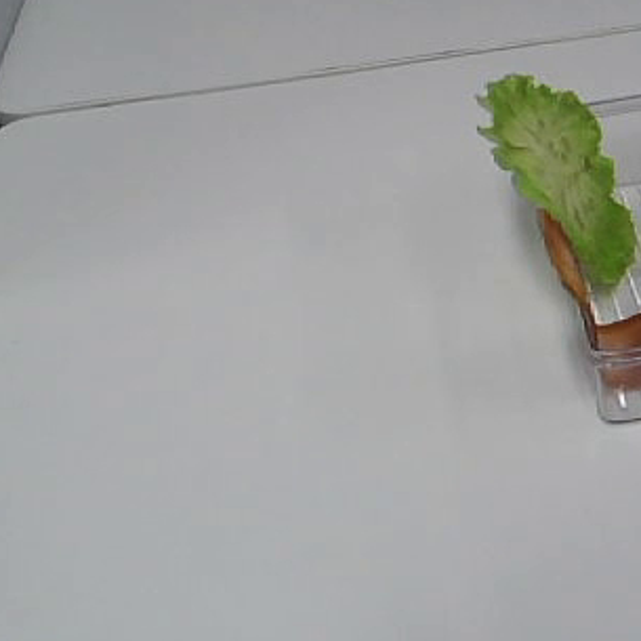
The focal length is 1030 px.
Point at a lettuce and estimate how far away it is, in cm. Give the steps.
Location: (547, 133)
Edges: (499, 81), (633, 251)
Size in pixels = √((633 − 499)² + (251 − 81)²) = 216 px
Physical size ≈ 11.0 cm
Depth = focal length × physical size ÷ size in pixels = 1030 × 11.0 ÷ 216 = 52.5 cm
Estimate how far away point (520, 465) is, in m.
0.46
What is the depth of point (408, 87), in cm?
67.4
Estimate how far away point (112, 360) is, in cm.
53.0
